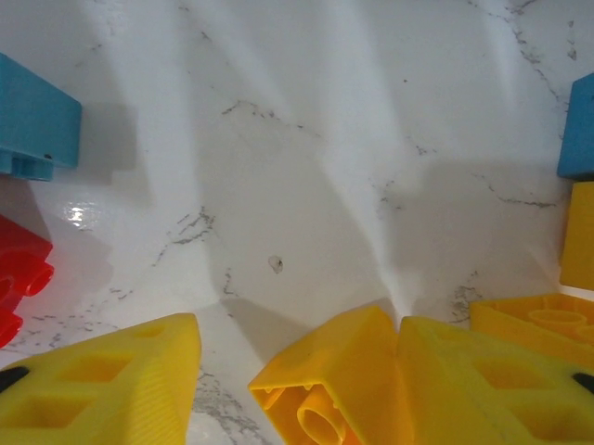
Q: distance between the blue brick near (32, 125) and the spot at pixel (177, 382), in m? Round it. -> 0.07 m
Let me know the depth of the spot at pixel (177, 382). Report lengths in m. Round it. -> 0.08 m
depth of the spot at pixel (83, 117)
Report lengths in m. Round it. -> 0.10 m
Looking at this photo, what's the depth of the spot at pixel (495, 170), in m? Round it. -> 0.11 m
Is the spot at pixel (158, 333) more distant from the camera than 0.1 m? Return a boolean. -> false
How much larger is the depth of the spot at pixel (185, 154) than that of the blue brick near (32, 125), in m? Round it. -> 0.02 m
Find the depth of the red brick near (19, 279). Report lengths in m. Round it. -> 0.09 m
If I drew a straight line from the red brick near (19, 279) to the spot at pixel (83, 117), how long would it be, in m? Round it. -> 0.05 m
